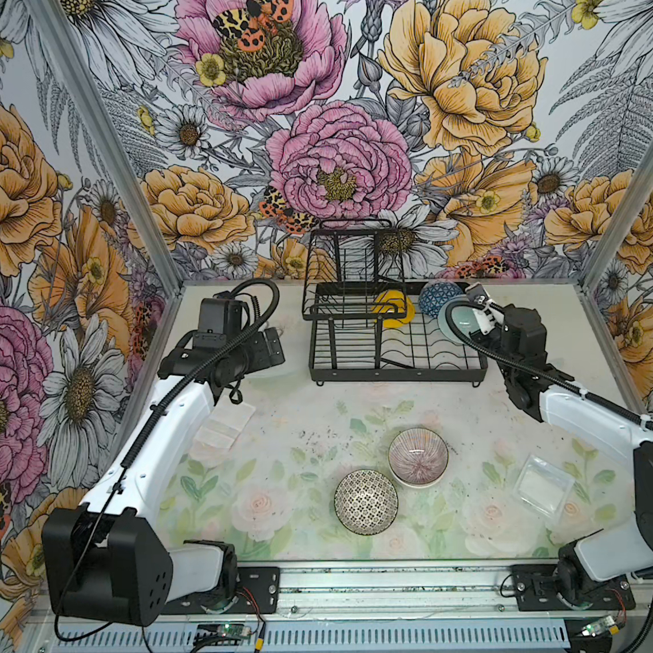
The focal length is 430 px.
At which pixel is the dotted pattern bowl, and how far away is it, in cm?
(367, 502), 84.5 cm
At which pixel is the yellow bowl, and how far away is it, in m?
(392, 301), 0.838 m
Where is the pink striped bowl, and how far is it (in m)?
(419, 456), 0.877 m
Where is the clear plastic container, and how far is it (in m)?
(542, 487), 0.874 m
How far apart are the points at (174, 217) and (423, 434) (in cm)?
81.9
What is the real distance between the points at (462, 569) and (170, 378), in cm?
61.5
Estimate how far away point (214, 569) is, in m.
0.632
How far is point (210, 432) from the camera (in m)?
0.947
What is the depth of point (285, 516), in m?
0.838
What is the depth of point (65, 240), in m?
0.824
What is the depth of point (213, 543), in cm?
66.3
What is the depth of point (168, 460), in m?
0.479
